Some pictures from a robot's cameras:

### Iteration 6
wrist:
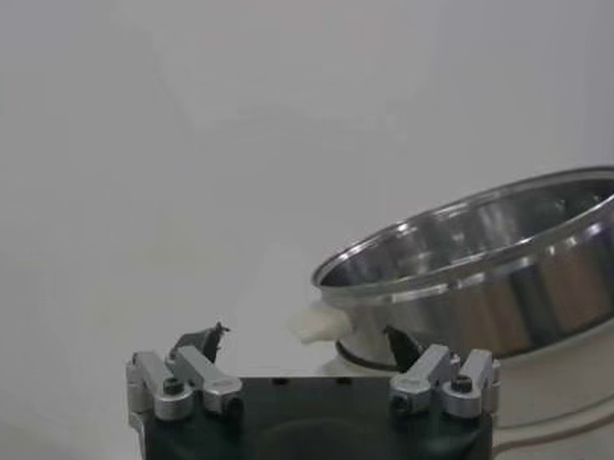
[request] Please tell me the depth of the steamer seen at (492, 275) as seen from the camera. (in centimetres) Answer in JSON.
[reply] {"value_cm": 30.4}
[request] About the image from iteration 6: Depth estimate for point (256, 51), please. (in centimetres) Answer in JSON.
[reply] {"value_cm": 71.0}
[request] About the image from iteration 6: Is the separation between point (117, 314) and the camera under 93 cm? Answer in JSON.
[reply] {"value": true}

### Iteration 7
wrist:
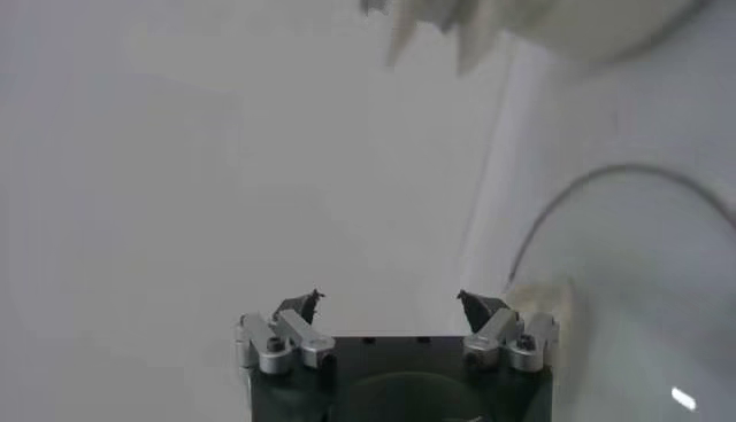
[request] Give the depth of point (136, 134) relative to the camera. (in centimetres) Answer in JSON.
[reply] {"value_cm": 58.3}
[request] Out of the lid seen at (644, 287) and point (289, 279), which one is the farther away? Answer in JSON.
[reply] {"value": "point (289, 279)"}
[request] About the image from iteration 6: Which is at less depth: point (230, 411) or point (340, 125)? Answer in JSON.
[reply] {"value": "point (230, 411)"}

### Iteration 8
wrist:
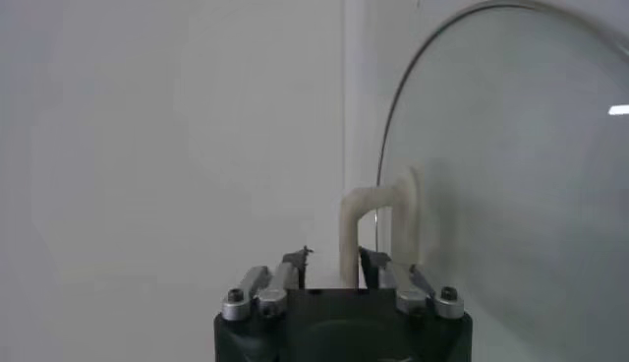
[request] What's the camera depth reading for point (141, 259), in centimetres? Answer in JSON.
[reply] {"value_cm": 52.0}
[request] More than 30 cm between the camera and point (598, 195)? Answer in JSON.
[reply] {"value": false}

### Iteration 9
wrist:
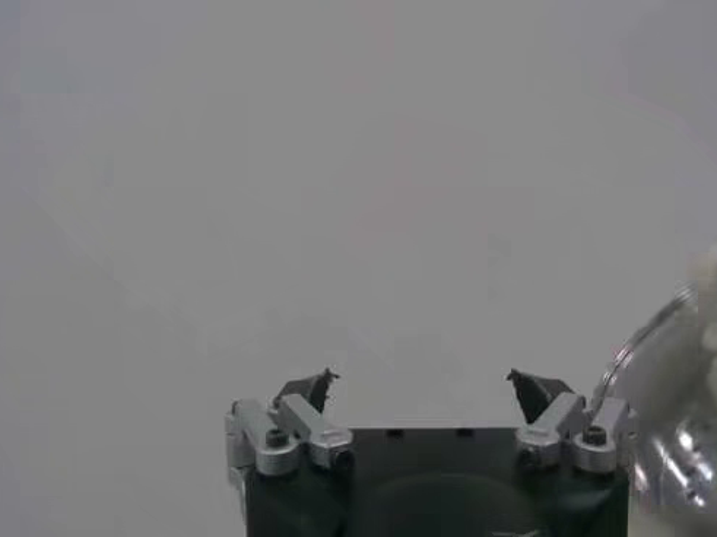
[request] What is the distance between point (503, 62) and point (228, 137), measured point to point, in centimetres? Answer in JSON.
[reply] {"value_cm": 35.0}
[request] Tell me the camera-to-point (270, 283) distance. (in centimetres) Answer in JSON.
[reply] {"value_cm": 59.3}
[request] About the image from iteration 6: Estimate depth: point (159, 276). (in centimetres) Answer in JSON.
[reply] {"value_cm": 68.0}
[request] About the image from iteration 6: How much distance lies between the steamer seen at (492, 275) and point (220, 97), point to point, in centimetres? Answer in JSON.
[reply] {"value_cm": 53.2}
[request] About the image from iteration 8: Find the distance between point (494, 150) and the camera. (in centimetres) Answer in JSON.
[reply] {"value_cm": 16.5}
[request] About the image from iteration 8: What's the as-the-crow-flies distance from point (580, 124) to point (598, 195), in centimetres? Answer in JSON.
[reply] {"value_cm": 2.7}
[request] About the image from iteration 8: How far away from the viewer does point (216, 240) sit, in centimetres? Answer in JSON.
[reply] {"value_cm": 53.5}
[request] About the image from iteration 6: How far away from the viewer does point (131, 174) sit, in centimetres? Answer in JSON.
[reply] {"value_cm": 66.6}
